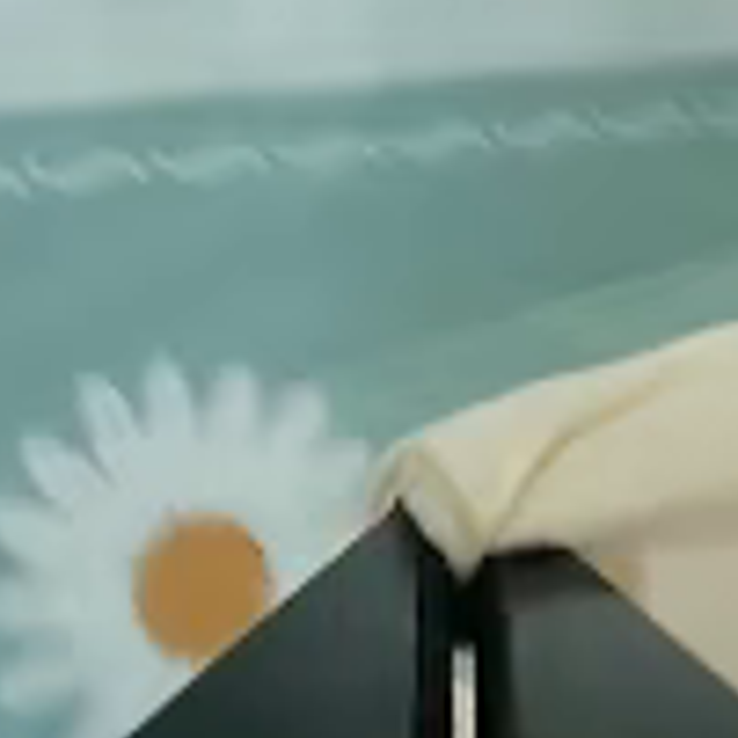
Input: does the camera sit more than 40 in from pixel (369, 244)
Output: No
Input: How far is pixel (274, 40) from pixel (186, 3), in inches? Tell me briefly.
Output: Around 1.1 in.
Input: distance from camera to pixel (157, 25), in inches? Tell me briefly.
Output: The depth is 19.6 in.
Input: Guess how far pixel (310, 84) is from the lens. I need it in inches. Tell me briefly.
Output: About 20.0 in from the camera.
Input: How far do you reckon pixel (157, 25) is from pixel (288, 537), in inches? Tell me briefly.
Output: Roughly 5.9 in.
